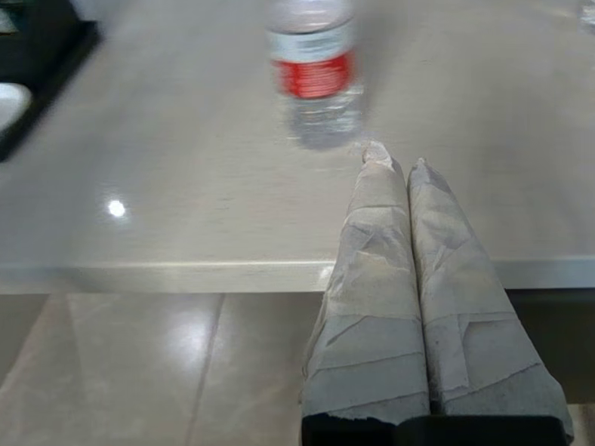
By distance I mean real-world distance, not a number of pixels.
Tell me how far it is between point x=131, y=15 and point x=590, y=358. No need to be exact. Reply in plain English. Taking depth into account, point x=131, y=15 and point x=590, y=358 are 0.7 m apart.
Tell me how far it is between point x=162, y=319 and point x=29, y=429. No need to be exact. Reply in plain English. Taking depth into account, point x=162, y=319 and point x=29, y=429 are 0.4 m apart.
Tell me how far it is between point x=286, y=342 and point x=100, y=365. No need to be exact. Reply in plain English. Taking depth into account, point x=286, y=342 and point x=100, y=365 are 0.5 m apart.
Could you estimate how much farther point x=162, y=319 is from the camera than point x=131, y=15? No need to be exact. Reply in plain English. How much farther point x=162, y=319 is than point x=131, y=15 from the camera: 0.7 m.
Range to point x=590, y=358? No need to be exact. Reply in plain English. The distance between the lens and point x=590, y=358 is 0.4 m.
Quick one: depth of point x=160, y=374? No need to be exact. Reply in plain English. The distance from the camera to point x=160, y=374 comes out to 1.2 m.
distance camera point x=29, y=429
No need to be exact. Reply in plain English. The range from the camera to point x=29, y=429 is 1.2 m.
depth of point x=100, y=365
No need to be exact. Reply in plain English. The camera sees point x=100, y=365 at a depth of 1.3 m.
